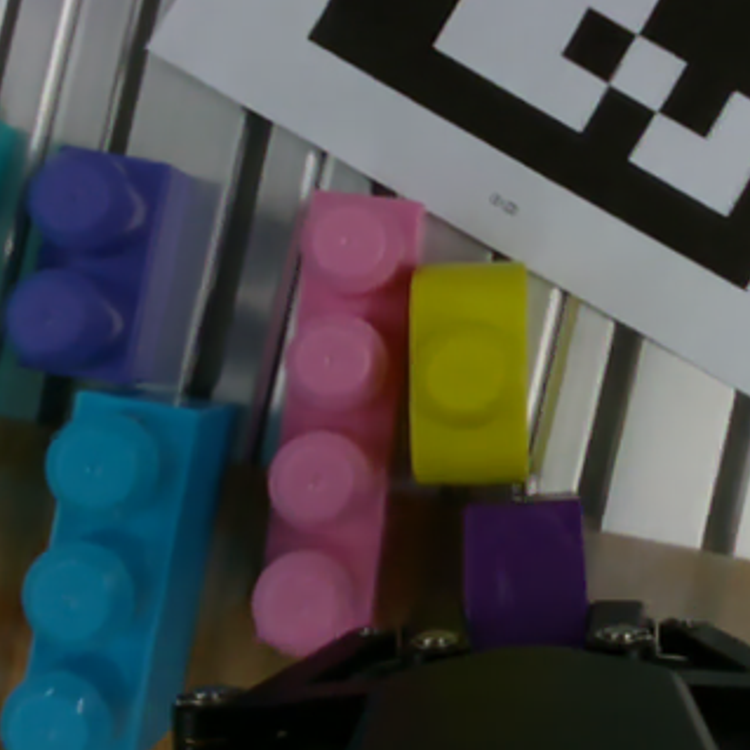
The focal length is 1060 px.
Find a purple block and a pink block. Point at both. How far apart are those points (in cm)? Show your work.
Purple block: at (125, 215), depth ≈ 28.0 cm
Pink block: at (360, 238), depth ≈ 27.7 cm
Difference in the image plane ≈ 6.3 cm
Depth difference = 28.0 − 27.7 = 0.3 cm
Distance = √(difference in the image plane² + depth difference²) = √(6.3² + 0.3²) = 6.3 cm
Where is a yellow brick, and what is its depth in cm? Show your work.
Location: (469, 299)
Edge pixels: (469, 266), (469, 483)
Size in pixels = 483 − 266 = 217 px
True size ≈ 5.8 cm
Depth = focal length × true size ÷ size in pixels = 1060 × 5.8 ÷ 217 = 28.3 cm
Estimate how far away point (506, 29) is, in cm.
31.3
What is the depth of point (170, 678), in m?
0.29
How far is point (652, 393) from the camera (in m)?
0.32
